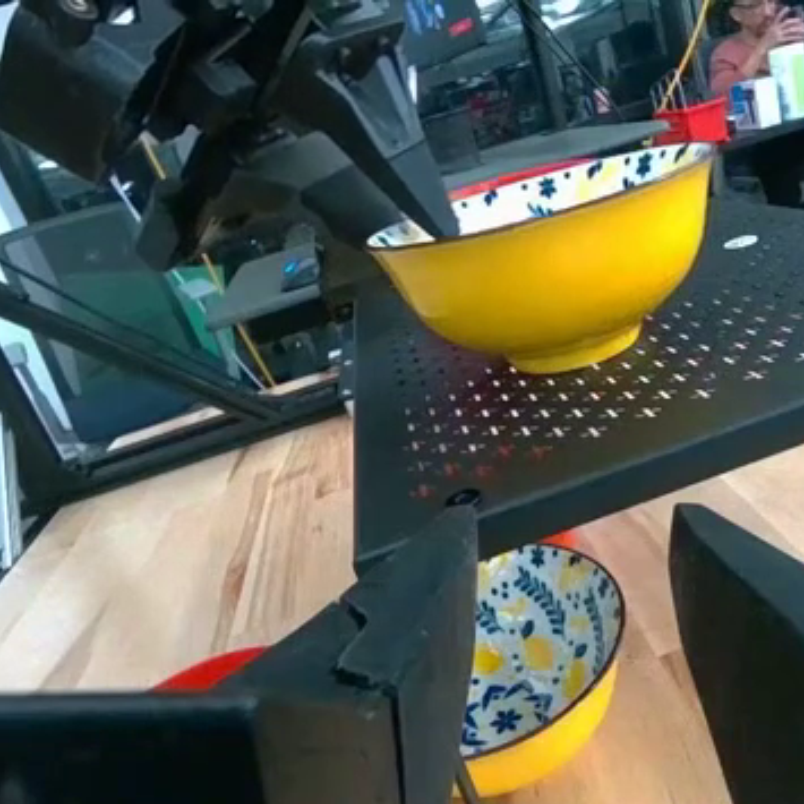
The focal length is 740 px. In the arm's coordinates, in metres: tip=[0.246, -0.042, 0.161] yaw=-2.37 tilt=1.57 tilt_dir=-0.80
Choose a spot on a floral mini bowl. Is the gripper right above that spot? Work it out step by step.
Floral mini bowl: at (551, 601)
Spot straight below the gripper: below the picture
Offset right in the picture: about -0.029 m
Offset up in the picture: about 0.183 m
Picture right, in the arm's axes = (cos(yaw), sin(yaw)) = (cos(-2.37), sin(-2.37)) = (-0.717, -0.697)
Picture up, in the arm's axes = (-sin(yaw), cos(yaw)) = (0.697, -0.717)
Move = offset right * picture right + offset up * picture up = -0.029 * (-0.717, -0.697) + 0.183 * (0.697, -0.717) = (0.148, -0.111) m
Goal = tip + move = (0.246, -0.042) + (0.148, -0.111) = (0.394, -0.153) m
Distance to move = sqrt(0.148^2 + (-0.111)^2) = 0.185 m
Lined up (within 0.02 m)? 0.185 >= 0.02, so no
